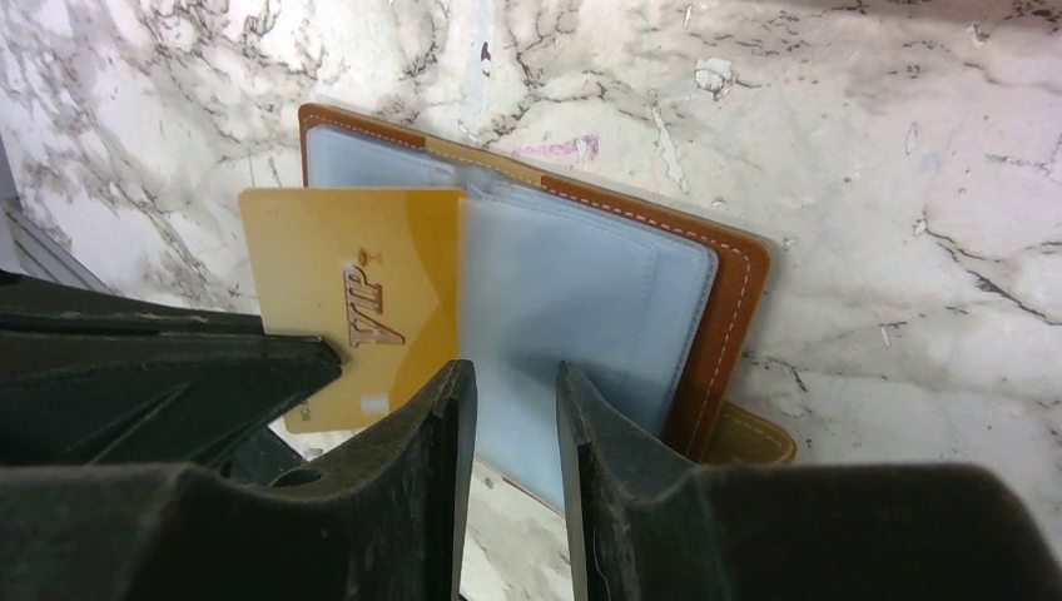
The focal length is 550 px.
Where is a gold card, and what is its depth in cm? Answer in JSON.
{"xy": [352, 249], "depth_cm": 13.9}
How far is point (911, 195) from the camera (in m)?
0.097
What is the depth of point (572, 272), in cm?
13.7
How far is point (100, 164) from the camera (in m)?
0.333
